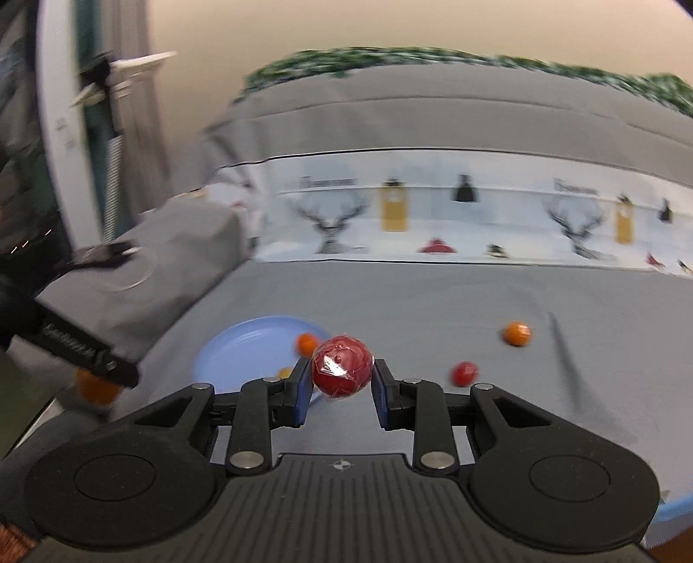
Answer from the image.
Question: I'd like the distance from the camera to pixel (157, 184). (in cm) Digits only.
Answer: 98.4

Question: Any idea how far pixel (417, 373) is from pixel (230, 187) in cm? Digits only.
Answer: 61.5

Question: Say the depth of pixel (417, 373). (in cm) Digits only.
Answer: 40.6

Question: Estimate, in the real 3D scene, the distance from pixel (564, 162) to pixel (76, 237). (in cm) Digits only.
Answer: 156.1

